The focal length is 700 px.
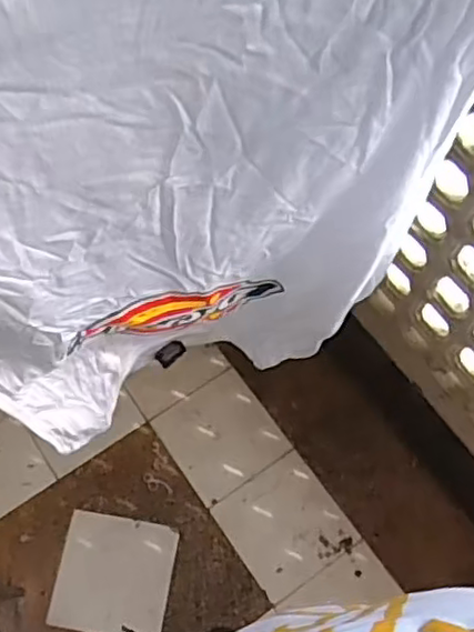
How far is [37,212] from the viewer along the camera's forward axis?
46.9cm

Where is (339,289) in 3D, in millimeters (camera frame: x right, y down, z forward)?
(93, -24, 645)

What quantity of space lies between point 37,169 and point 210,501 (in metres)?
0.951

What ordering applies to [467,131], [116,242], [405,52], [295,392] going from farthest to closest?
[295,392] > [467,131] > [116,242] > [405,52]

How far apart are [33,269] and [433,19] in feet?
1.036

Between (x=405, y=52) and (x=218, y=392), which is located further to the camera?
(x=218, y=392)

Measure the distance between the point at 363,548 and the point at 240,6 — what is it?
3.538 ft

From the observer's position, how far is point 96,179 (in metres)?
0.455

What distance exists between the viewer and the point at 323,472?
1.303 metres

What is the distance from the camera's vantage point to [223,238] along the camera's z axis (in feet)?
1.797

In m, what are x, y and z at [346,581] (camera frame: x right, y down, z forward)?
(0.191, 0.462, 1.225)

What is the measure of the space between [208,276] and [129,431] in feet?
2.593

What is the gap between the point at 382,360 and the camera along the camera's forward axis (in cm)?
129.4

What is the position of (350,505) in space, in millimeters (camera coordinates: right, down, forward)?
(206, 346, 1284)

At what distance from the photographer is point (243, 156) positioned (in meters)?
0.466

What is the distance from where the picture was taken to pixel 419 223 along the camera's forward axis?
1.021 meters

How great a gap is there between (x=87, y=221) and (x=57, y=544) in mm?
910

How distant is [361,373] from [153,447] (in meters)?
0.414

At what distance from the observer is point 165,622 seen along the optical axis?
3.893 feet

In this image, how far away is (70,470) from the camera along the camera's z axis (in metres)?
1.294

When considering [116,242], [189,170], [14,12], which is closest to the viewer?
[14,12]

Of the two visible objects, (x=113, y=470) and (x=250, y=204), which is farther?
(x=113, y=470)

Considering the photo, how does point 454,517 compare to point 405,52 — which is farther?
point 454,517
